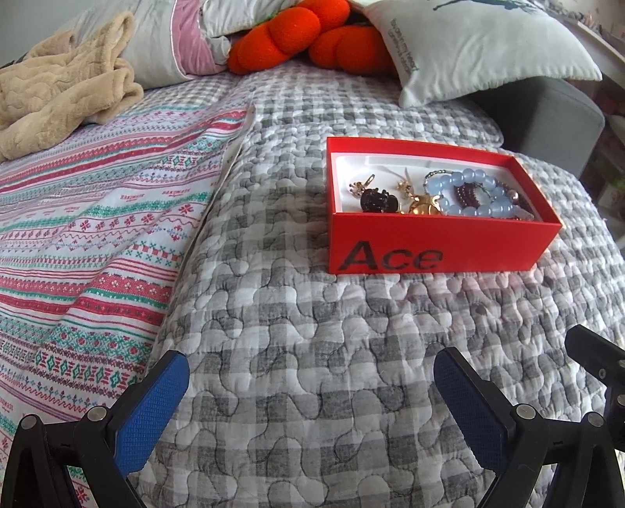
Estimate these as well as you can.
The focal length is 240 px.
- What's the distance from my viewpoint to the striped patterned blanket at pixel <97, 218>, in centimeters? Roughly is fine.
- 32 cm
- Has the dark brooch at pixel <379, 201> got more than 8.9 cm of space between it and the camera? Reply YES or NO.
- YES
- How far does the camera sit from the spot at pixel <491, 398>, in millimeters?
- 68 mm
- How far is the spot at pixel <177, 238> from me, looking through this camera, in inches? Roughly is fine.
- 11 in
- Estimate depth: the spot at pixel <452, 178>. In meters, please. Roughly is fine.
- 0.20 m
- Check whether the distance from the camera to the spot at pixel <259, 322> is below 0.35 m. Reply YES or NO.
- YES
